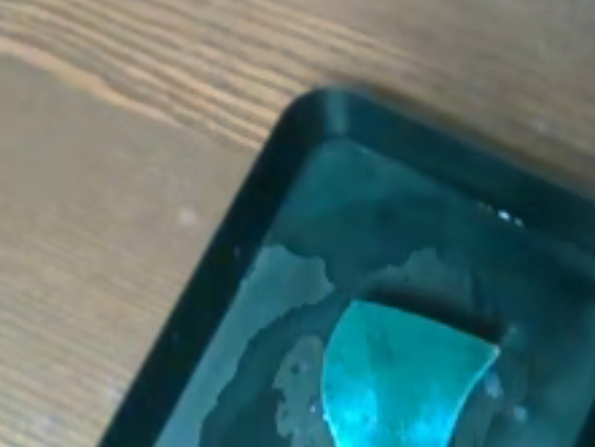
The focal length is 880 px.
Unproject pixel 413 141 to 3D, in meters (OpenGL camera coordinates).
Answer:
(0.055, 0.038, -0.412)

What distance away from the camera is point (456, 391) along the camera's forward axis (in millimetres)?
357

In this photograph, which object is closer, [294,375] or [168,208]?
[294,375]

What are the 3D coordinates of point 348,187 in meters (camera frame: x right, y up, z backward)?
(0.025, 0.017, -0.419)

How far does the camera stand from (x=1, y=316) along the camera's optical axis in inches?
16.70

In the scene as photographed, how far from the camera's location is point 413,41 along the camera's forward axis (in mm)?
441

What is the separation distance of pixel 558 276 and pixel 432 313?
0.061m

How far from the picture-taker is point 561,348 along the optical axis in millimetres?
383

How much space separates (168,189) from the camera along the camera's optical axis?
1.421 ft

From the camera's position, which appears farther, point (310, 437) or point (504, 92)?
point (504, 92)

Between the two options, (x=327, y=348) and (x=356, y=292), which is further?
(x=356, y=292)

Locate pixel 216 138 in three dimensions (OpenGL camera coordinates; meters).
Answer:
(-0.038, 0.041, -0.438)

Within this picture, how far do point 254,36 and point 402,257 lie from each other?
0.138m

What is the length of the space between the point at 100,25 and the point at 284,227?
14.7 cm

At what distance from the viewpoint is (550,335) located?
1.264 feet

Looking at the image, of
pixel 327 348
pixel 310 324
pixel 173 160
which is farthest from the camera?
pixel 173 160

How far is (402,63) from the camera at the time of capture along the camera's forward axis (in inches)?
17.23

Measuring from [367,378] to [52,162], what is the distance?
19.6 centimetres

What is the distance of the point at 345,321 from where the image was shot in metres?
0.374

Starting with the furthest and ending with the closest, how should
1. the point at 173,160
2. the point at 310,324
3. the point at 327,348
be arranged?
the point at 173,160 > the point at 310,324 > the point at 327,348

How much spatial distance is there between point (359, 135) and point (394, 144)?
0.69 inches

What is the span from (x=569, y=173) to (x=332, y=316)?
13.1cm

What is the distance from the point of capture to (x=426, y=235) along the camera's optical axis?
407mm
